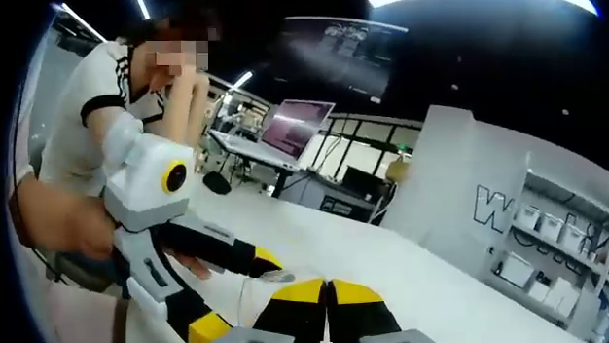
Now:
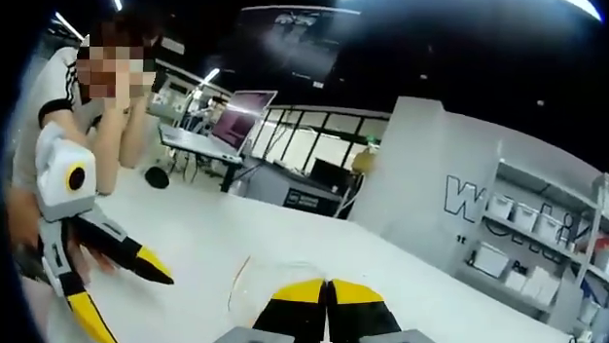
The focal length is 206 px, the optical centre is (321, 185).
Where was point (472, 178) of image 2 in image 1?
[501, 188]
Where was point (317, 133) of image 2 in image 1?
[349, 141]
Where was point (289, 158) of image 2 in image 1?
[321, 165]
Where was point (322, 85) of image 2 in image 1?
[379, 100]
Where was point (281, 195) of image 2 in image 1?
[317, 202]
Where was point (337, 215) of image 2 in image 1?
[369, 223]
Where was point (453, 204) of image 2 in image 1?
[483, 214]
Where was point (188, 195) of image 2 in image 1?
[247, 200]
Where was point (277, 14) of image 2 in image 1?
[326, 25]
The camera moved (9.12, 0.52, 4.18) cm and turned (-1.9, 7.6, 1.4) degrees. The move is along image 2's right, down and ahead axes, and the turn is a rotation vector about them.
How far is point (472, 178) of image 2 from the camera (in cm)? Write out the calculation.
Same point in image 1: (501, 188)
Lens distortion: too large to triangulate
Estimated depth ≈ 213.6 cm
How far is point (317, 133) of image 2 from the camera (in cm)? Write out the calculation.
Same point in image 1: (349, 141)
Lens distortion: small
Corrected for the turn = (349, 141) rotated by (1.9, -7.6, -1.4) degrees = (320, 134)
Parallax in x = 320 - 317 = 3 px, too small to triangulate
Estimated depth ≈ 472.3 cm
